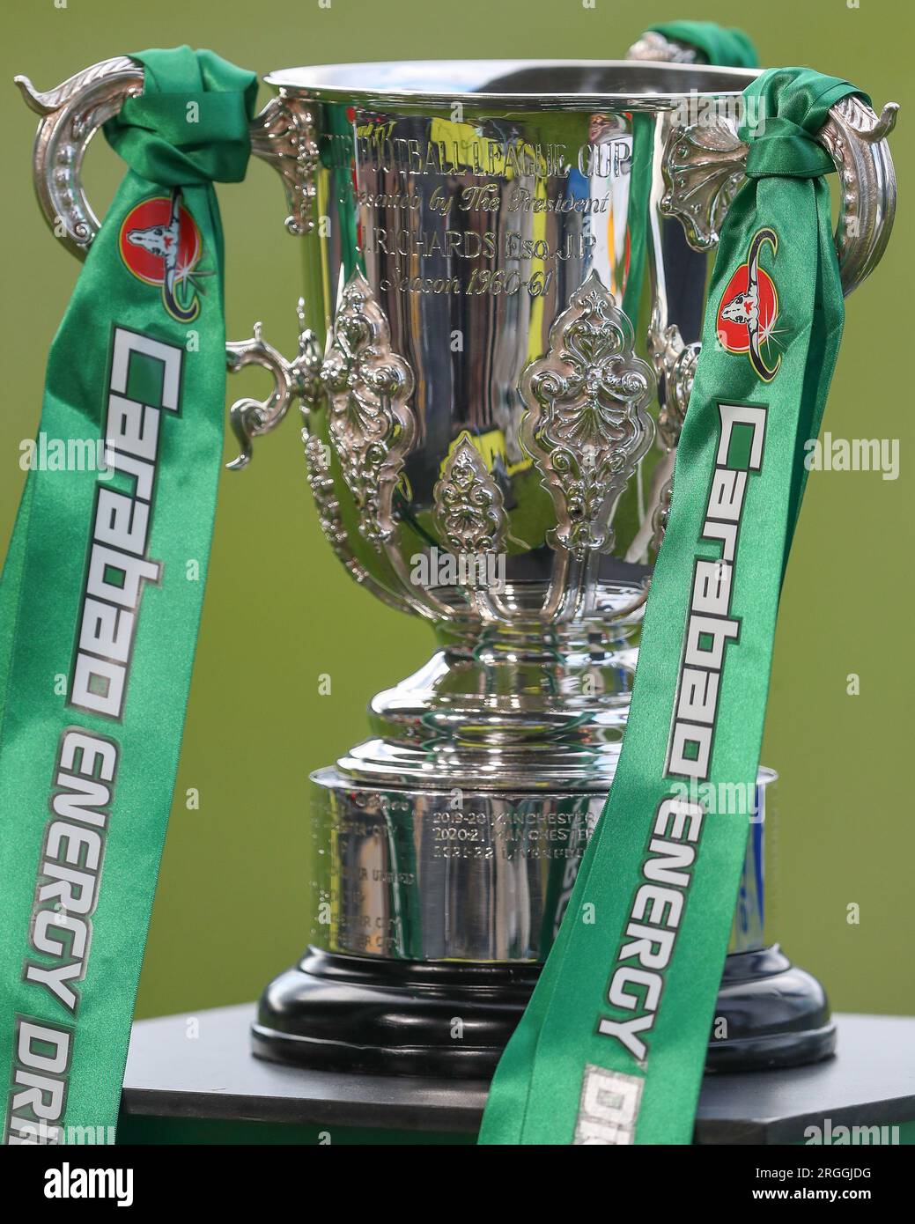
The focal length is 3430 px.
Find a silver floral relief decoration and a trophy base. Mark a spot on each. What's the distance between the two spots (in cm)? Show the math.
Silver floral relief decoration: at (586, 416), depth ≈ 127.3 cm
Trophy base: at (491, 1009), depth ≈ 128.5 cm
Offset across the image ≈ 22.4 cm
Depth offset = 128.5 - 127.3 = 1.2 cm
Distance = sqrt(offset across the image^2 + depth offset^2) = sqrt(22.4^2 + 1.2^2) = 22.4 cm
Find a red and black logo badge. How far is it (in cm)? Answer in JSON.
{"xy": [752, 310], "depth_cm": 124.0}
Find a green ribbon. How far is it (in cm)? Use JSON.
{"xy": [693, 678], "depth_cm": 123.3}
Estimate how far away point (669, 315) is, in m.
1.288
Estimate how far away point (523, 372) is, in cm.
127.2
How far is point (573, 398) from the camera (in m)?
1.271
